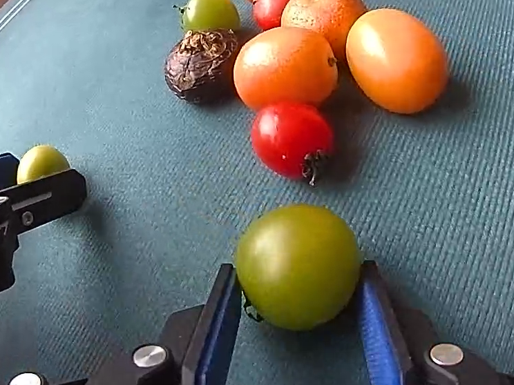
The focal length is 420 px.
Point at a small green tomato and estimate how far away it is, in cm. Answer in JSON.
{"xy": [210, 12], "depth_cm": 20.4}
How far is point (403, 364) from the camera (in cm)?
7.1
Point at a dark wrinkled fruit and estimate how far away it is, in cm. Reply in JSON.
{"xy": [202, 59], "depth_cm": 18.2}
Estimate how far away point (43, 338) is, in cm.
13.8
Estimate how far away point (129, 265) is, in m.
0.151
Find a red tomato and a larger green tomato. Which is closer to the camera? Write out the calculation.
Red tomato: at (292, 140), depth ≈ 14.1 cm
Larger green tomato: at (298, 263), depth ≈ 10.2 cm
Compare the depths: 10.2 < 14.1
Closer to the camera: larger green tomato
